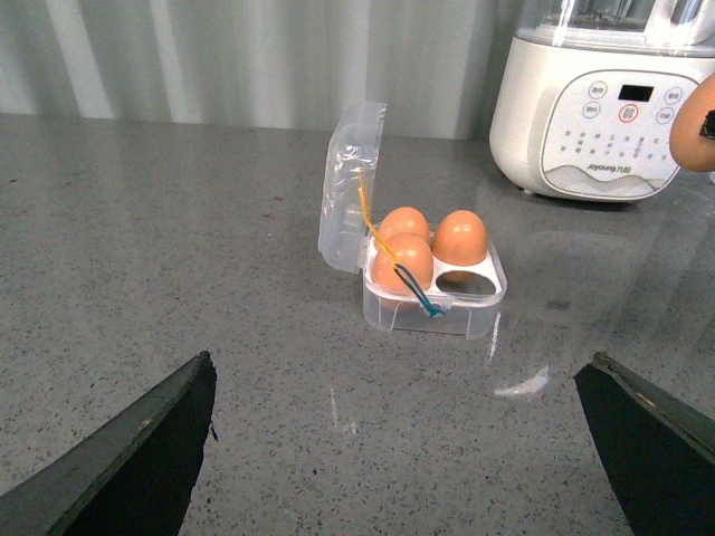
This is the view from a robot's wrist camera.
| real distance the point at (122, 28) to the point at (527, 289) | 0.705 meters |
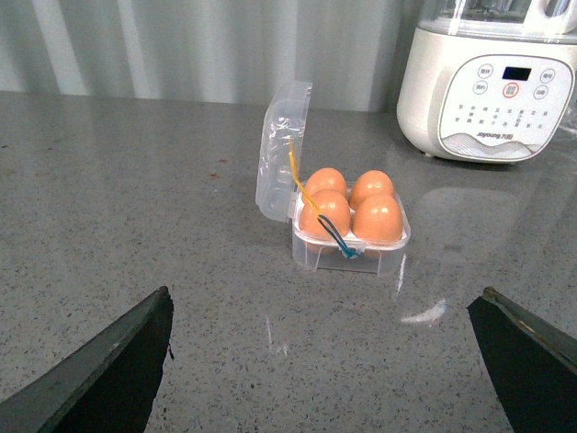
| real distance the point at (444, 154) to the point at (418, 350) | 0.349 meters |
